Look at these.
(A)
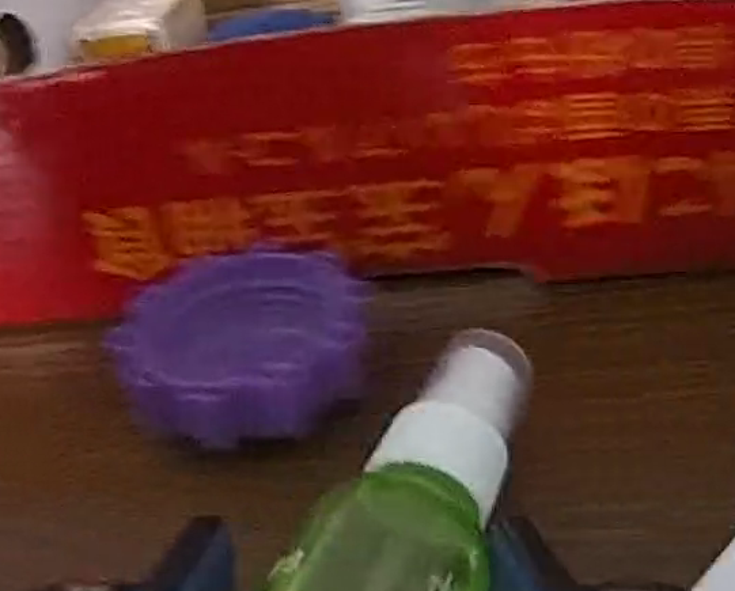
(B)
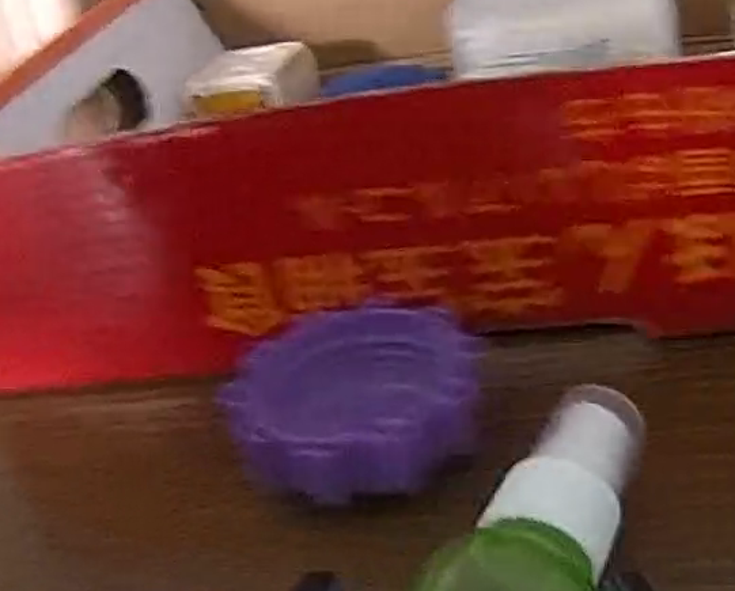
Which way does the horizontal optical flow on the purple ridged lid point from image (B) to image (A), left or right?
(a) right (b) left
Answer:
(b) left
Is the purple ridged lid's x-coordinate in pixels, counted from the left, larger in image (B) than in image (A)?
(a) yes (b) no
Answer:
(a) yes
